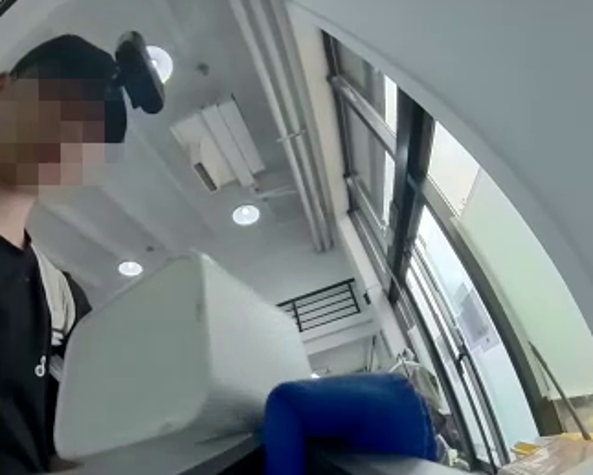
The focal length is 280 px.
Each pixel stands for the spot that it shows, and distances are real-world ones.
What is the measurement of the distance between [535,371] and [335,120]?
11.333 ft

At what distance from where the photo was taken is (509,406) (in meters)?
1.39

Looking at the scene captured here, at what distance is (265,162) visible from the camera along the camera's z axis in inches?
188.48

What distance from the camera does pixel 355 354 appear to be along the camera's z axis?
5.77 meters

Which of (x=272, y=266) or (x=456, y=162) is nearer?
(x=456, y=162)

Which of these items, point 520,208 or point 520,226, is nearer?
point 520,208

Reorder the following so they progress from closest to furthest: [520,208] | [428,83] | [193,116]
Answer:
[520,208] → [428,83] → [193,116]

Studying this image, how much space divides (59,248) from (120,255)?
48.48 inches

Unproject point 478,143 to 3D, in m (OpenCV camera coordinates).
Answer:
(0.609, -0.339, 0.863)

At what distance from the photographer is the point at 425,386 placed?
2.62m

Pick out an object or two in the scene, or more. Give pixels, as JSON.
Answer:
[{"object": "cloth", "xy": [329, 420]}, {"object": "box", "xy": [147, 356]}]

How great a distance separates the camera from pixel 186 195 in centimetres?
475.2

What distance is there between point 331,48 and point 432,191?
2054 mm

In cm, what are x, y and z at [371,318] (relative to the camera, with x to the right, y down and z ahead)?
(145.0, 150.1, 503.1)

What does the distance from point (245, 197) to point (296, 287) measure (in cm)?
210.7

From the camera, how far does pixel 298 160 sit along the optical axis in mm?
4301

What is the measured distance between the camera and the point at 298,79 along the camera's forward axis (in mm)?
3269

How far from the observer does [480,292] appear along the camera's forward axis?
150.7cm
